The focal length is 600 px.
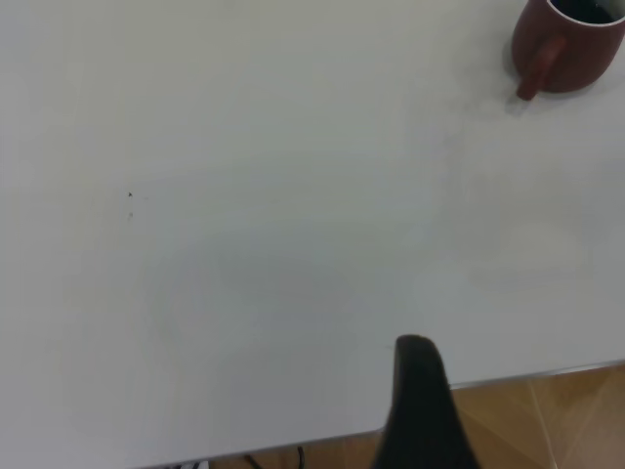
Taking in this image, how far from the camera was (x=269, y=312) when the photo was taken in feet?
1.62

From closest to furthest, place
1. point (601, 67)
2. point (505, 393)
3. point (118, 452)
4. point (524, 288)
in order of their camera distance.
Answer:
point (118, 452) < point (524, 288) < point (601, 67) < point (505, 393)

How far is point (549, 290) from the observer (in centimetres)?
50.3

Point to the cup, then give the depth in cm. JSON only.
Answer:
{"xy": [569, 49], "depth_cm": 52.2}

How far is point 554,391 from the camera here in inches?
58.53

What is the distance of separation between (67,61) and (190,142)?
0.16 m

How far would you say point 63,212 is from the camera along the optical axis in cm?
53.1

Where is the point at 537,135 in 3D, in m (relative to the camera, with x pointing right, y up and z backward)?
(0.205, 0.100, -0.566)

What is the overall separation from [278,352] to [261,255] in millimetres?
86

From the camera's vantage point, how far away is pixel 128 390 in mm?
468

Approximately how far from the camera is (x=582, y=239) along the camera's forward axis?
20.55 inches

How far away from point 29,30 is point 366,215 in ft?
1.30

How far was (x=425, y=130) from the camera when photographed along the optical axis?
1.864 feet

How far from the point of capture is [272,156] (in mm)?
556

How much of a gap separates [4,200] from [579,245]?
1.657ft

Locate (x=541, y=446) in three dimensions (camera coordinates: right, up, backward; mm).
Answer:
(527, -486, -1434)

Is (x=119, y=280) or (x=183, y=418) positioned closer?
(x=183, y=418)

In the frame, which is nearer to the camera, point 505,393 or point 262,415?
point 262,415
